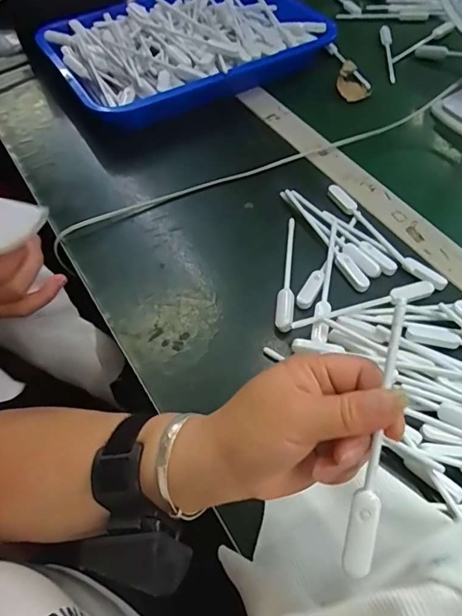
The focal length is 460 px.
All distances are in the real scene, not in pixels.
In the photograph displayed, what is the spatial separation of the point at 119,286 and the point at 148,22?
1.368ft

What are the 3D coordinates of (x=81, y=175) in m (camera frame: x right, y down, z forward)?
(-0.179, -0.158, 0.570)

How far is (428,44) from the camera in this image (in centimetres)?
71.0

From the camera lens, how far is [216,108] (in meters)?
0.639

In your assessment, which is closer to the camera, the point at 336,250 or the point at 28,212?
the point at 28,212

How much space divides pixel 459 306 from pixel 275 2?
1.791 feet

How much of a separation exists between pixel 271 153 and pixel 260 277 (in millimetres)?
194

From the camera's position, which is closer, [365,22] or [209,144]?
[209,144]

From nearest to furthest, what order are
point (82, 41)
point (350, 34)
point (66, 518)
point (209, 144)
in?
1. point (66, 518)
2. point (209, 144)
3. point (82, 41)
4. point (350, 34)

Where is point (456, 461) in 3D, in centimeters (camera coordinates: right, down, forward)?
(16.3, 11.1, 31.9)

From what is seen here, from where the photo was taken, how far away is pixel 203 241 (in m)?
0.481

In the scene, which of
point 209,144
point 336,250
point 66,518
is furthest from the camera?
point 209,144

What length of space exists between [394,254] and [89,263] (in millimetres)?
306

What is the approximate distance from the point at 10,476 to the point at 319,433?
0.694 feet

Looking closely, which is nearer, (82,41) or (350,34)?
(82,41)

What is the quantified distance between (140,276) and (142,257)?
0.082 feet

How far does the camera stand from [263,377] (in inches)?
9.97

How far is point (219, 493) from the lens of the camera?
0.256 m

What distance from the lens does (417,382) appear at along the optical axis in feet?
1.168

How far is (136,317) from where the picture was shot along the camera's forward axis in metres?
0.425

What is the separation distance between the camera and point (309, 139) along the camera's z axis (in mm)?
578

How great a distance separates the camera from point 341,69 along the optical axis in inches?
25.13

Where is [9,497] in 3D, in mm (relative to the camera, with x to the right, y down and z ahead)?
(-145, 125, 300)
